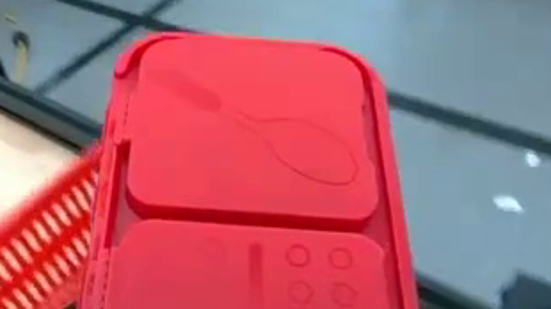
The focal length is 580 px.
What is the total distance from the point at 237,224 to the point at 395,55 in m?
1.93

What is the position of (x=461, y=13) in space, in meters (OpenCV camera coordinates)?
(0.602, -0.465, 2.097)

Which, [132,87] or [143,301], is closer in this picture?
[143,301]

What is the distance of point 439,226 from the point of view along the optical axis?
141.4cm

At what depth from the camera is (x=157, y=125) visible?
0.289ft

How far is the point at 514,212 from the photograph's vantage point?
4.709 ft

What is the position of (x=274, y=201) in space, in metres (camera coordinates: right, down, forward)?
(0.000, 0.007, 0.083)

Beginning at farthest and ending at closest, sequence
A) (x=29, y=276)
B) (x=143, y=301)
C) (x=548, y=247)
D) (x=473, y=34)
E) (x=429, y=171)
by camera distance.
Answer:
(x=473, y=34) → (x=429, y=171) → (x=548, y=247) → (x=29, y=276) → (x=143, y=301)

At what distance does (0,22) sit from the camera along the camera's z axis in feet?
7.71

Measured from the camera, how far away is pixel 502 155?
1.58 meters

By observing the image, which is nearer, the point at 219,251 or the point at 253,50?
the point at 219,251

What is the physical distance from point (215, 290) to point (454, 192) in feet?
4.88

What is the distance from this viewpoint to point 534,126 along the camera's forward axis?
5.416 feet

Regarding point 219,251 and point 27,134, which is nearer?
point 219,251

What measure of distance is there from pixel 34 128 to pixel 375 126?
1.204ft

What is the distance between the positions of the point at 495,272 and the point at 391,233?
1.33m

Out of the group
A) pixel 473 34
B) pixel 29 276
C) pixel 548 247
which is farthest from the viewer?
pixel 473 34

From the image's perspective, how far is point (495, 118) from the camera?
1693 mm

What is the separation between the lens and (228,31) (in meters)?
2.14

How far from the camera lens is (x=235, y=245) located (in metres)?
0.08

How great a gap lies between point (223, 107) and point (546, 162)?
1606mm

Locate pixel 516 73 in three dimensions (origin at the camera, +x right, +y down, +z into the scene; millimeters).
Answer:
(681, -227, 1827)

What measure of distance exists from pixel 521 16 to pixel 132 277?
218.1 centimetres
